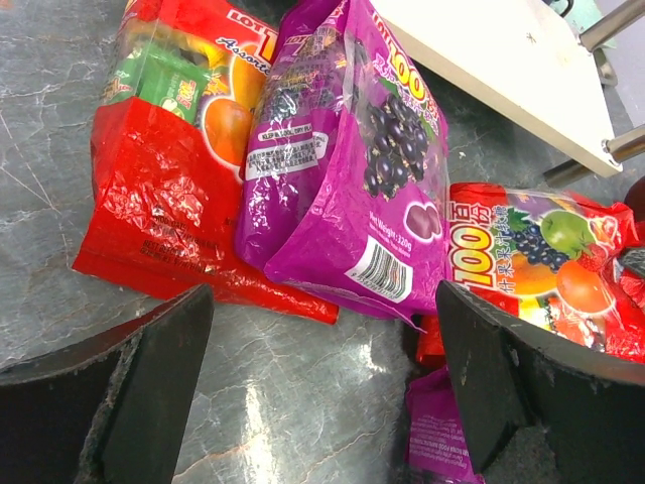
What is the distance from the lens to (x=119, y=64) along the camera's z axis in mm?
178

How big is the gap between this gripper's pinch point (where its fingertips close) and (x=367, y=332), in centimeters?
11.9

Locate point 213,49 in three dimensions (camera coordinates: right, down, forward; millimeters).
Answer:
(-58, -98, 199)

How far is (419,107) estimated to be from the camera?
24.5 centimetres

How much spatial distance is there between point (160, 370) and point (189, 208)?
84 millimetres

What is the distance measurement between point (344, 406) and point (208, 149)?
16.2 cm

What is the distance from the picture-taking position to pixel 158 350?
4.03 inches

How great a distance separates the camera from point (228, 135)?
0.630ft

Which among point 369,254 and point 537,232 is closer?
point 369,254

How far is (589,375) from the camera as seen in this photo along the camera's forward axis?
0.066 metres

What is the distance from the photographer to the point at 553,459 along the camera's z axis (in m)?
0.074

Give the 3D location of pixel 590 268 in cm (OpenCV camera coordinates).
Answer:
(16.4, 1.6, 24.5)

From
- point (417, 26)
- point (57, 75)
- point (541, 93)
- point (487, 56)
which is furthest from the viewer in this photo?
point (541, 93)

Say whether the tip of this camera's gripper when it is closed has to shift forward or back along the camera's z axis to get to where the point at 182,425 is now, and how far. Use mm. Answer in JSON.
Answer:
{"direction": "back", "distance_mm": 30}

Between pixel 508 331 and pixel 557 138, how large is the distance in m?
0.336

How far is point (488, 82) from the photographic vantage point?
314 millimetres

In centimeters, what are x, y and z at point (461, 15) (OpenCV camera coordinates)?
(11.2, -19.2, 33.0)

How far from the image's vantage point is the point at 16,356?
0.166 metres

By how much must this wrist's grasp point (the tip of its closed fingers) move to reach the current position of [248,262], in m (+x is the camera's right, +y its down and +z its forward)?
(-0.034, -0.010, 0.028)

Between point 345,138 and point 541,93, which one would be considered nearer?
point 345,138

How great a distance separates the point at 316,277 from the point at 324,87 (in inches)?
3.41

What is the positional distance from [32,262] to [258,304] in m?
0.104

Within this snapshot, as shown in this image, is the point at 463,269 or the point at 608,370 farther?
the point at 463,269

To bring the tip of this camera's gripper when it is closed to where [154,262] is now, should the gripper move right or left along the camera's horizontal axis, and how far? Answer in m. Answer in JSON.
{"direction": "left", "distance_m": 0.070}

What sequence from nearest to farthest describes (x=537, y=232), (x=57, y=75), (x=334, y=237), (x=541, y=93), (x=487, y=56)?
(x=334, y=237)
(x=57, y=75)
(x=537, y=232)
(x=487, y=56)
(x=541, y=93)

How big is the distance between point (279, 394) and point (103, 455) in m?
0.146

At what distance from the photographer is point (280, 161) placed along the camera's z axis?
181 millimetres
